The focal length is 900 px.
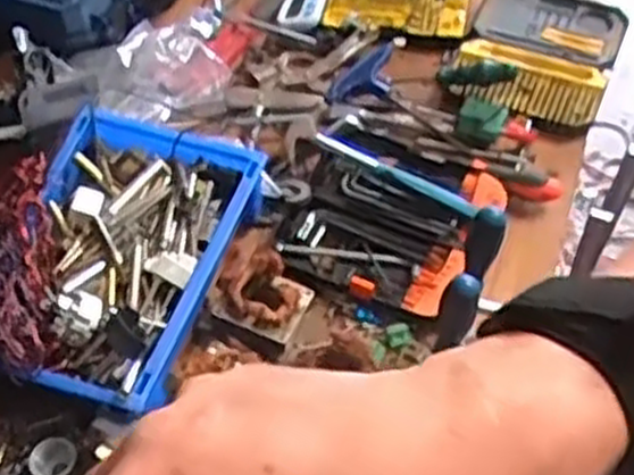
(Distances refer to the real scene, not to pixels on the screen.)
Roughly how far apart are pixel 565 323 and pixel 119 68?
3.115ft

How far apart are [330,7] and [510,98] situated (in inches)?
11.21

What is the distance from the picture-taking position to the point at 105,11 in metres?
1.137

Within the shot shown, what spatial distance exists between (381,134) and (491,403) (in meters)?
0.897

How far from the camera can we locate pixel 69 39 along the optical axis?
3.709 feet

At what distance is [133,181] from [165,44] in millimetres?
266

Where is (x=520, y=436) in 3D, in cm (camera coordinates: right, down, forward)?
(4.7, 4.6, 20.9)

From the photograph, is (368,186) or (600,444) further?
(368,186)

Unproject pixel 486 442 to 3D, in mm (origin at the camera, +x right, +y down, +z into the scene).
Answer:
(39, 47, 208)

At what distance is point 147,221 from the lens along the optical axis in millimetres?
927

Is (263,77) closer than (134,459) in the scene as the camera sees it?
No

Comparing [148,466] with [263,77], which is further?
[263,77]

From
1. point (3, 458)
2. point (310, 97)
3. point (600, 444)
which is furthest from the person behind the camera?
point (310, 97)

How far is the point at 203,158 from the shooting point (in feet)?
3.194

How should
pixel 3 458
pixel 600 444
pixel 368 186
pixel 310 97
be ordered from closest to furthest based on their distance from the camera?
pixel 600 444
pixel 3 458
pixel 368 186
pixel 310 97

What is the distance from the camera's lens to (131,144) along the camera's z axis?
3.229ft

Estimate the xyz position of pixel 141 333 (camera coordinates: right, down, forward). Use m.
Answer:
(-0.162, 0.089, 0.823)

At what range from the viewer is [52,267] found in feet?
2.905

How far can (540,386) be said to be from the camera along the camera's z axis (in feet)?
0.713

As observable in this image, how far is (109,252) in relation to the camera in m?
0.889

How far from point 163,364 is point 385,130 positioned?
43.0 cm

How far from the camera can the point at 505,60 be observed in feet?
3.716

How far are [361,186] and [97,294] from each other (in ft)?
1.066
